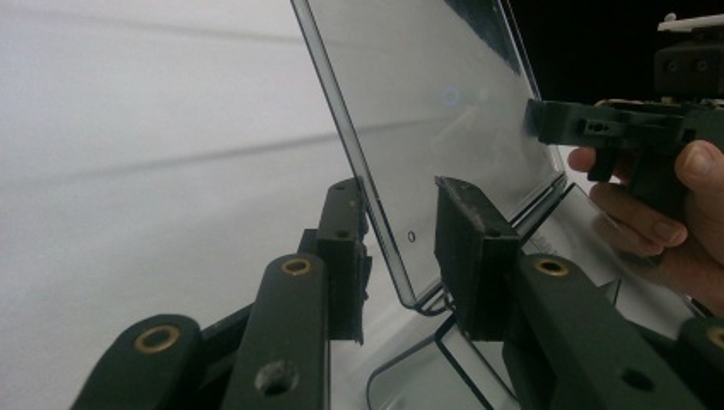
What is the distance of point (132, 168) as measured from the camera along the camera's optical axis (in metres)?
0.126

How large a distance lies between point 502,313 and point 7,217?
126 millimetres

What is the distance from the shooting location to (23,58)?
0.426 feet

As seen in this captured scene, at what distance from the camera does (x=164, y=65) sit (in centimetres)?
16.6

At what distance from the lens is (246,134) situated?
166 millimetres

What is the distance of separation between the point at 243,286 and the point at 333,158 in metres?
0.088

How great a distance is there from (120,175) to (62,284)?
0.041 m

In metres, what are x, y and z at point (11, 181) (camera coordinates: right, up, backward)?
(-0.099, 0.007, -0.104)

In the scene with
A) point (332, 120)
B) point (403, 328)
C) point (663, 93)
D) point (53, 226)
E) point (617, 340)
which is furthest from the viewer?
point (663, 93)

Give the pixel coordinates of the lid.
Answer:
(427, 103)

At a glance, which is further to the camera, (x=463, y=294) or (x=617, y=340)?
(x=463, y=294)

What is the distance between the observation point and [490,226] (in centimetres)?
7.6

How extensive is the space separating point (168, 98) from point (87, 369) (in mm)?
108

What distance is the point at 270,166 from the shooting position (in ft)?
0.529

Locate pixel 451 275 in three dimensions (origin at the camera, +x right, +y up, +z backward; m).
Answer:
(0.021, -0.017, -0.087)

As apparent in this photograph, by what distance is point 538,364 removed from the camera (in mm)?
64

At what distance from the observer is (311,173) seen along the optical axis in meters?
0.173

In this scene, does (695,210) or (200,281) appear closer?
(200,281)
